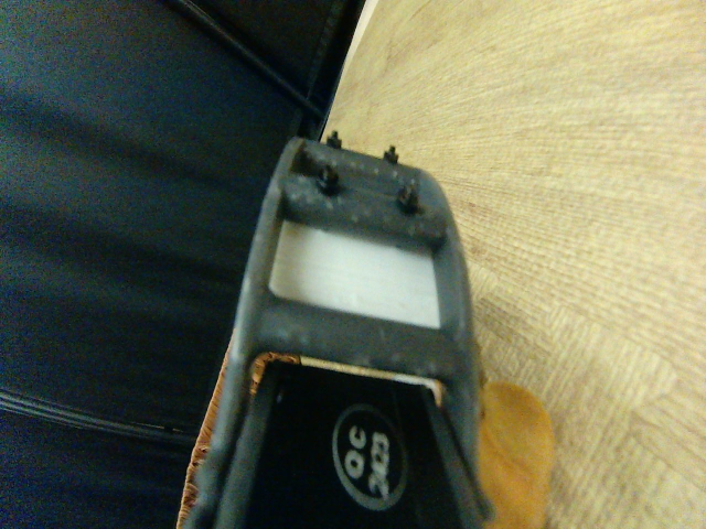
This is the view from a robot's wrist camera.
how far away is point column 179, row 209 from the camera in this shot
[meters] Answer in a sentence.

From the viewpoint of this photo, point column 179, row 209 is 0.562 m away.

Which is the far one, point column 505, row 377 or point column 146, row 213? Answer in a sentence.

Of point column 505, row 377 and point column 146, row 213, the one farther from the camera is point column 146, row 213.

Point column 186, row 191 is how far from the camera? [meters] Answer in a sentence.

From where the picture was taken, point column 186, row 191 is about 0.561 m away.

Quick one: depth of point column 81, row 151? [meters] Answer in a sentence.

In camera coordinates, point column 81, row 151 has a depth of 0.506 m.

